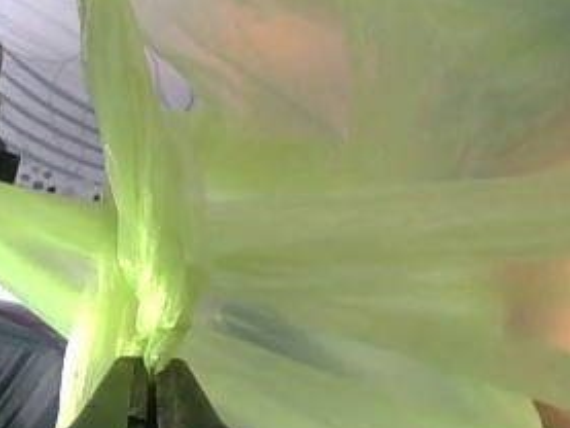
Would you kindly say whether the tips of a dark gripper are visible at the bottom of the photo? Yes, they are visible
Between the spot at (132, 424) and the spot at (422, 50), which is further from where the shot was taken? the spot at (422, 50)
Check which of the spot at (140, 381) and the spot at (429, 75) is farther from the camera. the spot at (429, 75)
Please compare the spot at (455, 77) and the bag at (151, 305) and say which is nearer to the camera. the bag at (151, 305)
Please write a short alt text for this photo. Gripper holding a translucent green plastic bag
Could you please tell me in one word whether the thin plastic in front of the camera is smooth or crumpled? Crumpled
